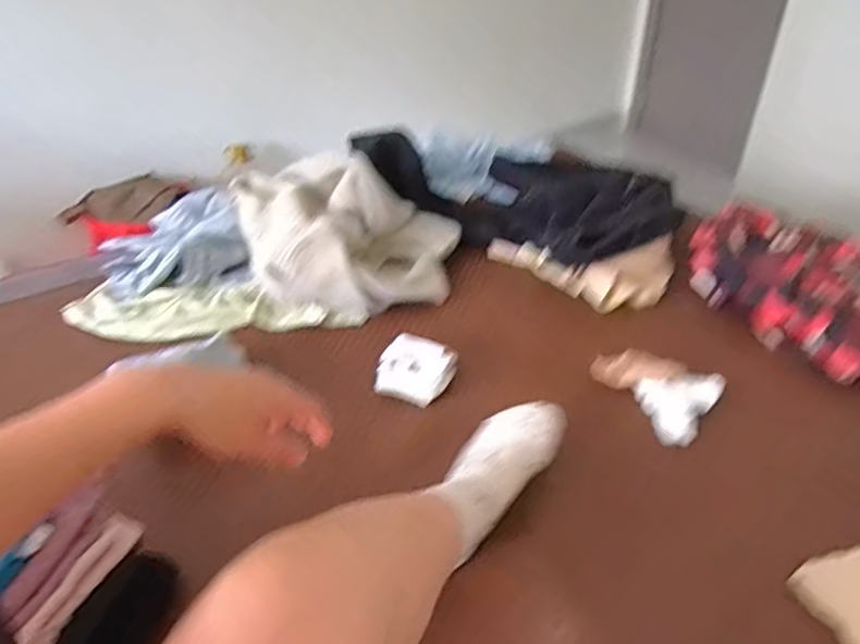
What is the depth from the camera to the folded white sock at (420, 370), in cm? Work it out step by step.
Edges: (379, 358), (451, 381)
Actual size parallel to the image plane ≈ 10.1 cm
Apparent size = √((451 - 379)² + (381 - 358)²) = 76 px
Focal length ≈ 640 px
Distance = focal length × actual size / apparent size = 640 × 10.1 / 76 = 85.1 cm
